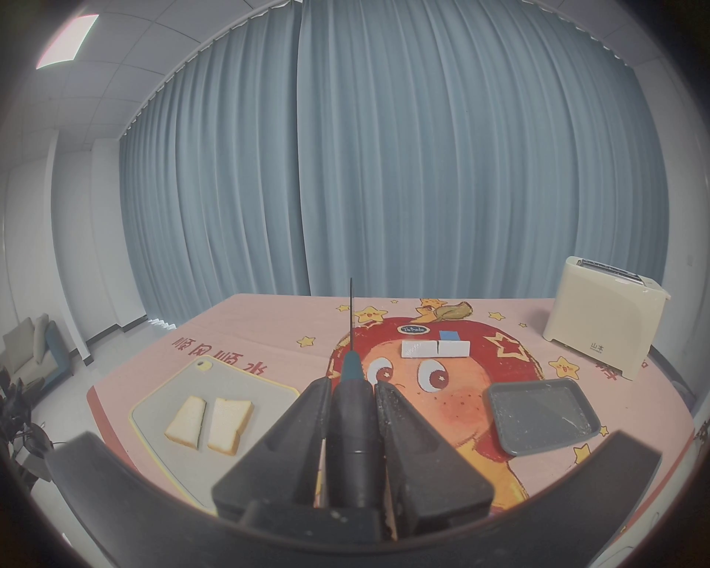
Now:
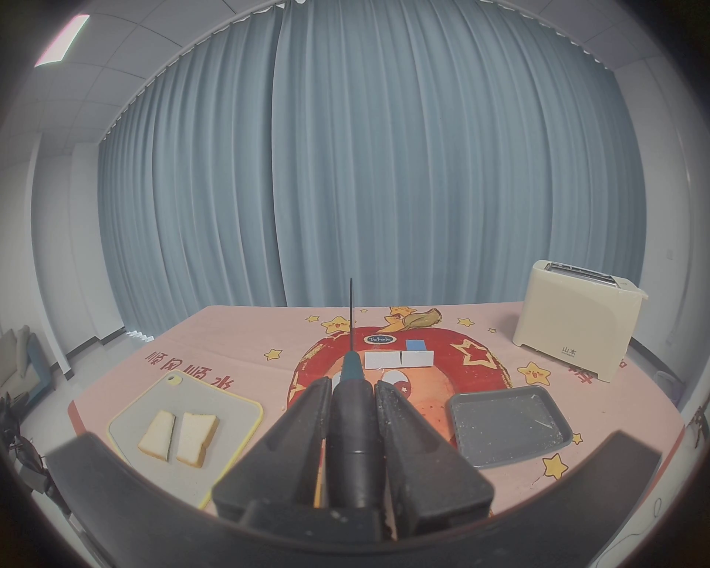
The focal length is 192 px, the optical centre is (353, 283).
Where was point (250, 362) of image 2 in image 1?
[283, 349]
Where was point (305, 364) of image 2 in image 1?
[340, 352]
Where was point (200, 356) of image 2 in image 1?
[230, 342]
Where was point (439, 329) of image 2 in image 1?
[471, 322]
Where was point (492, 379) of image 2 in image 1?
[525, 371]
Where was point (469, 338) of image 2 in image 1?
[501, 331]
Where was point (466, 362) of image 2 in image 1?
[500, 354]
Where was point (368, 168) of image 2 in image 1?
[395, 160]
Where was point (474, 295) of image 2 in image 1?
[499, 291]
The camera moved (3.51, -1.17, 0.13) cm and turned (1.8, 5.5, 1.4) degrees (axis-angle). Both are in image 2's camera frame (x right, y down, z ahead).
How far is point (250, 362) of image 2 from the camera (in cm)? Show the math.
Match in image 1: (283, 349)
Lens distortion: too large to triangulate
Estimated depth ≈ 33.0 cm
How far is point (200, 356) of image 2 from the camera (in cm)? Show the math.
Match in image 1: (230, 342)
Lens distortion: too large to triangulate
Estimated depth ≈ 33.7 cm
